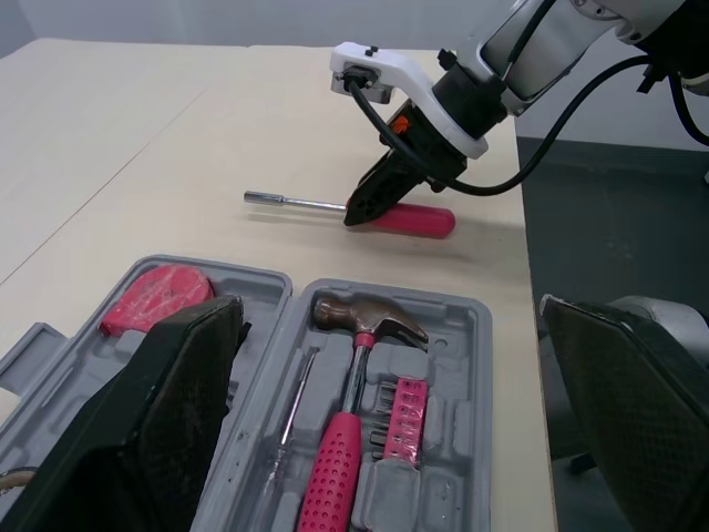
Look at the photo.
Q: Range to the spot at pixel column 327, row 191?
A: 39.9 cm
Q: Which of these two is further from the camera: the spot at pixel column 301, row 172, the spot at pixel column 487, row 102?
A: the spot at pixel column 301, row 172
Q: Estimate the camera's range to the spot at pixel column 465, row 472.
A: 20.9 cm
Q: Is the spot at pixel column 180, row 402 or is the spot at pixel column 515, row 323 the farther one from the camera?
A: the spot at pixel column 515, row 323
